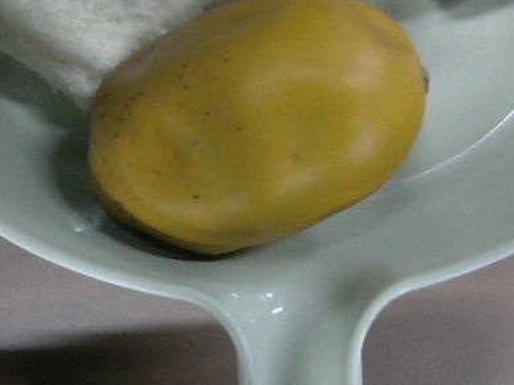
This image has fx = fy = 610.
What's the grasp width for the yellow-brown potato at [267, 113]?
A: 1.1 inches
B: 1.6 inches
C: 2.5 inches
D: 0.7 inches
C: 2.5 inches
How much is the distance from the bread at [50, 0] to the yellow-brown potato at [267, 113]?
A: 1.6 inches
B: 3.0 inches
B: 3.0 inches
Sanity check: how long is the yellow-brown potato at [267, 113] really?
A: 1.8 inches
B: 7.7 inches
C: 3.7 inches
C: 3.7 inches
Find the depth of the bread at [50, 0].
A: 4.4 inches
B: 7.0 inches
B: 7.0 inches
